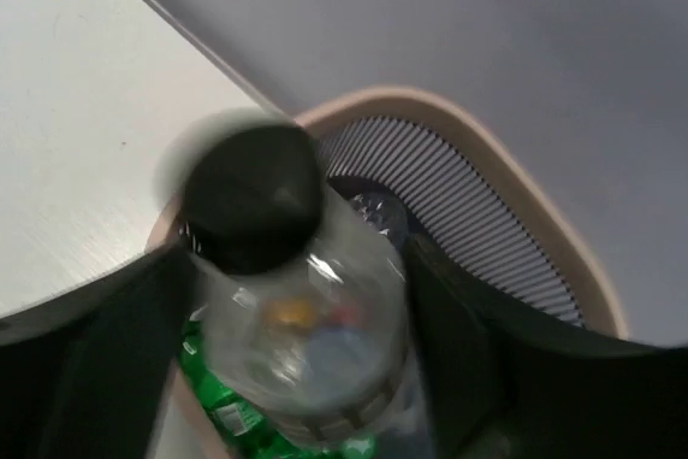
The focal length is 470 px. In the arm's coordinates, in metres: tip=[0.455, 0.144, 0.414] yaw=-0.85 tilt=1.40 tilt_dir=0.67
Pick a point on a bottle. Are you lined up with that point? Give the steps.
Bottle: pixel (304, 323)
Spot straight below the gripper: (300, 245)
Error right in the image ≈ 0.006 m
Error up in the image ≈ -0.022 m
Image right, in the arm's axes = (cos(yaw), sin(yaw)) = (cos(-0.85), sin(-0.85)) = (0.660, -0.751)
Image up, in the arm's axes = (-sin(yaw), cos(yaw)) = (0.751, 0.660)
Move = error right × image right + error up × image up = 0.006 × (0.660, -0.751) + (-0.022) × (0.751, 0.660) = (-0.013, -0.019) m
Goal = tip + move = (0.455, 0.144) + (-0.013, -0.019) = (0.442, 0.125) m
Distance to move = √((-0.013)² + (-0.019)²) = 0.023 m
Lined up (within 0.02 m)? 0.023 ≥ 0.02, so no
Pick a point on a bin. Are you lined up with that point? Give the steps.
Bin: pixel (401, 142)
Spot straight below the gripper: (300, 245)
Error right in the image ≈ 0.111 m
Error up in the image ≈ 0.146 m
Image right, in the arm's axes = (cos(yaw), sin(yaw)) = (cos(-0.85), sin(-0.85)) = (0.660, -0.751)
Image up, in the arm's axes = (-sin(yaw), cos(yaw)) = (0.751, 0.660)
Move = error right × image right + error up × image up = 0.111 × (0.660, -0.751) + 0.146 × (0.751, 0.660) = (0.183, 0.013) m
Goal = tip + move = (0.455, 0.144) + (0.183, 0.013) = (0.638, 0.157) m
Distance to move = √(0.183² + 0.013²) = 0.183 m
Lined up (within 0.02 m)? 0.183 ≥ 0.02, so no
